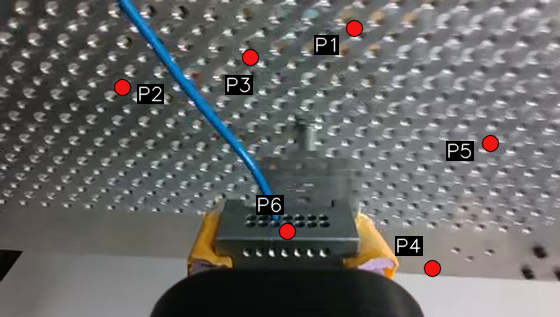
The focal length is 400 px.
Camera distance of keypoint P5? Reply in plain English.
Keypoint P5 sits about 11.5 inches away.
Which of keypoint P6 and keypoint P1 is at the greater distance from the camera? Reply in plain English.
Keypoint P1 is further away.
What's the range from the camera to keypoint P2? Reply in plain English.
Looks like 11.1 inches.
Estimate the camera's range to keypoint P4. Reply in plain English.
That's 15.0 inches.
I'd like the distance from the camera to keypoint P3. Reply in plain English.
About 10.3 inches from the camera.
